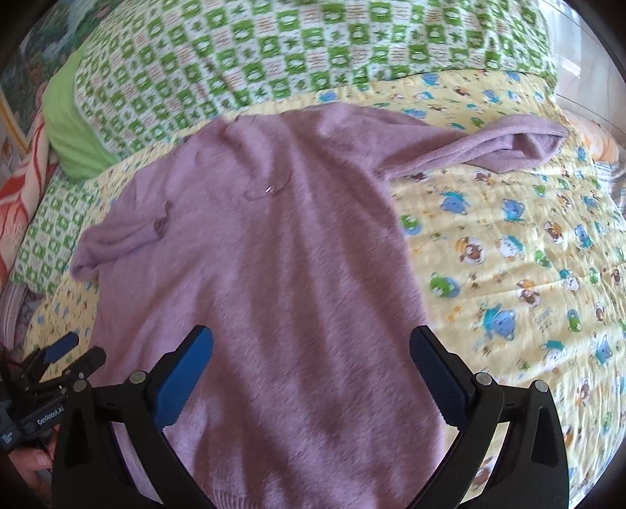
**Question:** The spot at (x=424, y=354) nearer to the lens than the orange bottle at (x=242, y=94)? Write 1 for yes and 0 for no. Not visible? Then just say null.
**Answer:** null

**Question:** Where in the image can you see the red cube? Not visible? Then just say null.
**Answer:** null

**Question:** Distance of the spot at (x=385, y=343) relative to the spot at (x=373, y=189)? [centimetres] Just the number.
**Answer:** 14

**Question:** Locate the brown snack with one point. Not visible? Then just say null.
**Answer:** null

